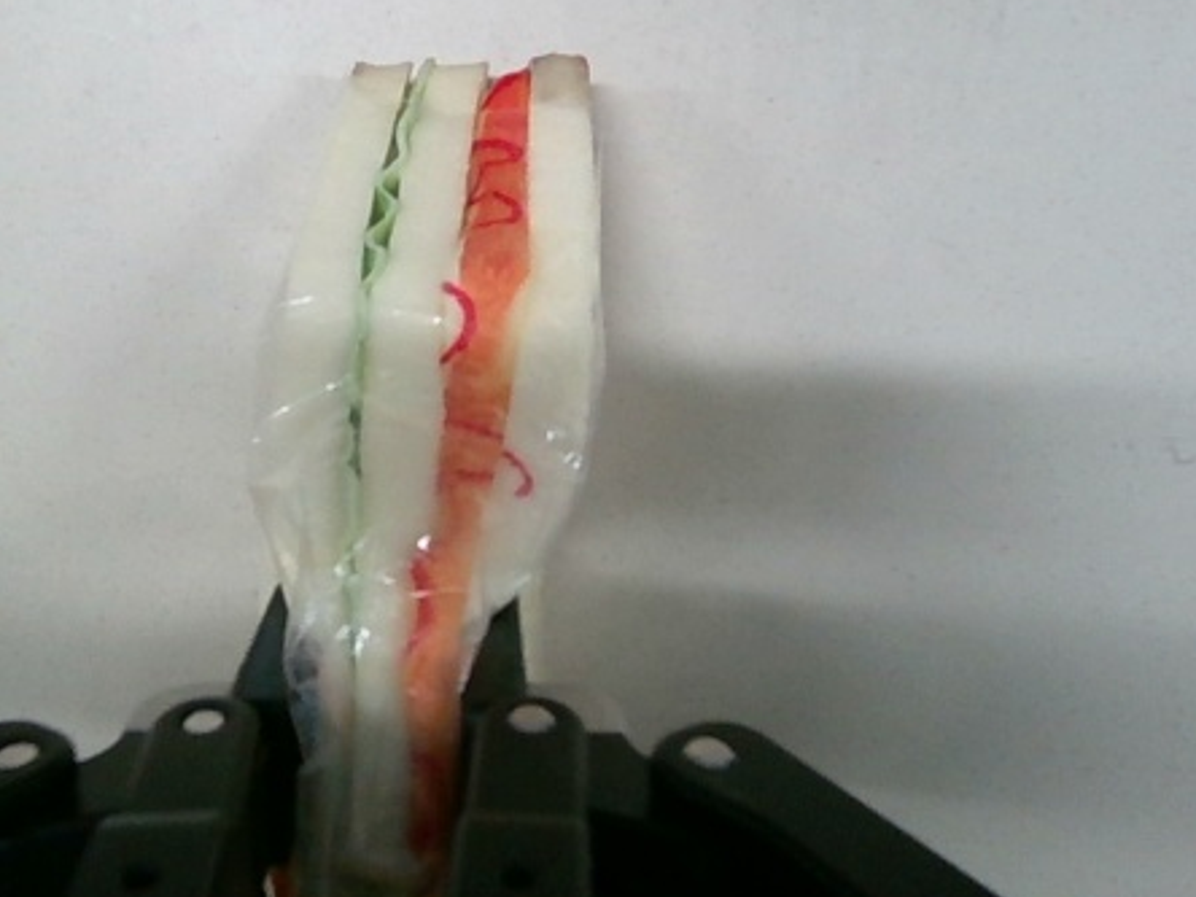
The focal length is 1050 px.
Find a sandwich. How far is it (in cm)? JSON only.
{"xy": [432, 426], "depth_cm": 13.5}
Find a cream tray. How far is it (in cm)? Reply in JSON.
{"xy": [957, 184], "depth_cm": 21.1}
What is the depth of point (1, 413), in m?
0.225
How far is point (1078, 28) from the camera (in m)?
0.207
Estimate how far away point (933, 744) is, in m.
0.222
